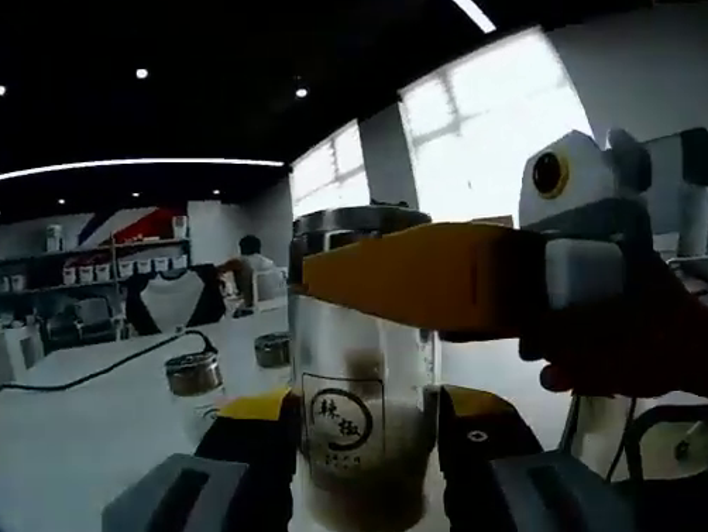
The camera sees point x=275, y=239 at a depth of 4.9 m.
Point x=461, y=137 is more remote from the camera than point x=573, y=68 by 0.9 m.
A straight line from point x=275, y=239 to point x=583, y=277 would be 5.1 m long.
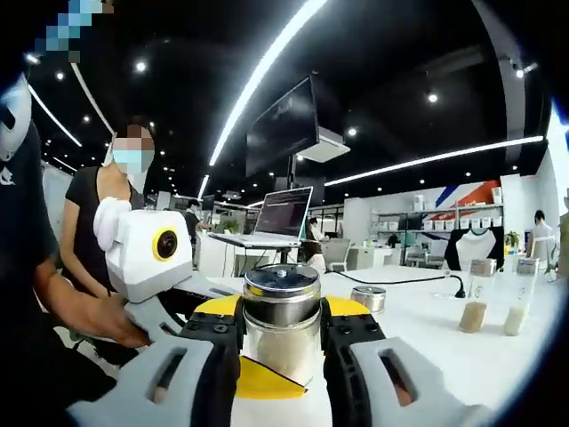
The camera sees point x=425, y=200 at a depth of 4.2 m.
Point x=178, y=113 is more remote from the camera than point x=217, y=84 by 0.7 m.
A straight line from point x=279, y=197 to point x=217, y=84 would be 2.6 m long.
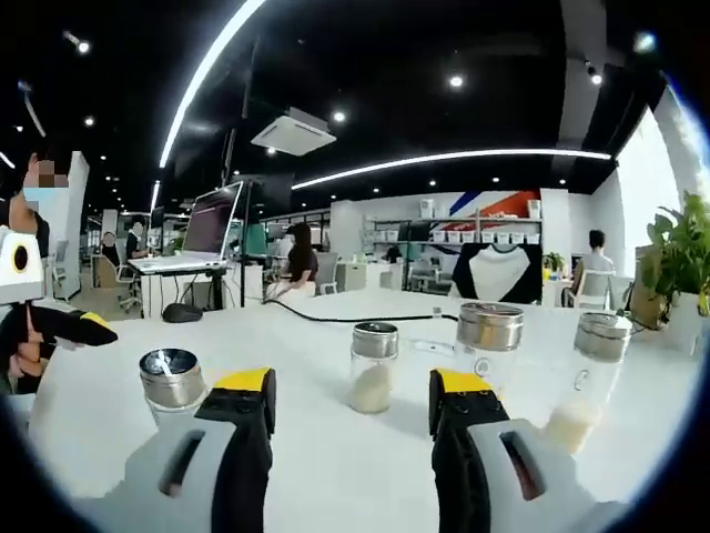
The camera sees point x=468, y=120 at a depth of 2.7 m.
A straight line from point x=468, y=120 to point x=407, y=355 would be 3.6 m long.
